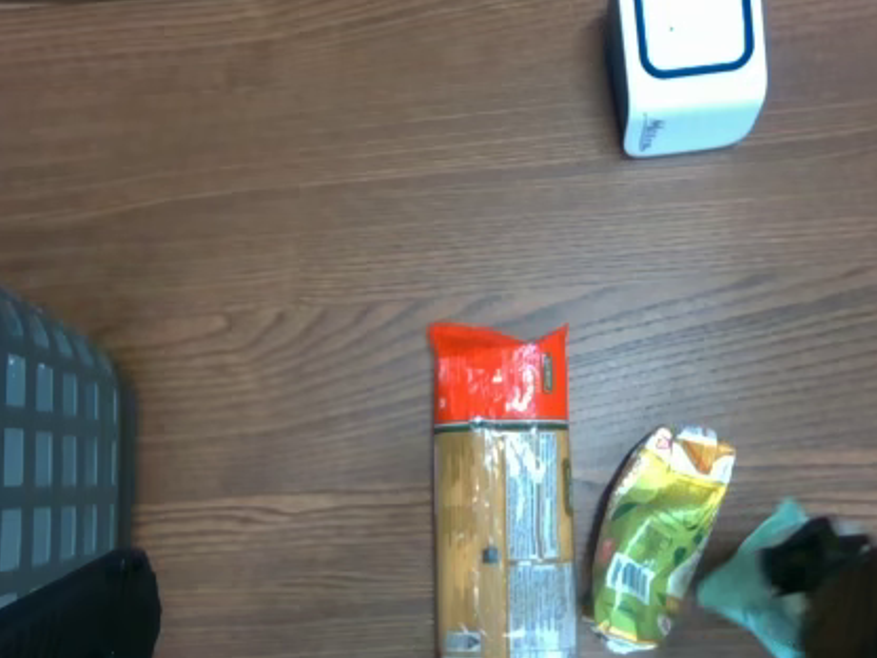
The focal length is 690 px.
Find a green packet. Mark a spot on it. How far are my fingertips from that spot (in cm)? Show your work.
Where the fingertips would meet: pixel (497, 588), depth: about 9.5 cm
Green packet: pixel (673, 479), depth: about 40.6 cm
Ahead = object depth - fingertip depth = 40.6 - 9.5 = 31.1 cm
Right of the fingertips: about 10.1 cm
Down from the fingertips: about 4.6 cm
Straight-line distance = sqrt(ahead^2 + right^2 + down^2) = sqrt(31.1^2 + 10.1^2 + 4.6^2) = 33.0 cm
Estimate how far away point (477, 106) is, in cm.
49.7
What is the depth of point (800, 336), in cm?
45.9
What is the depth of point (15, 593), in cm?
30.5
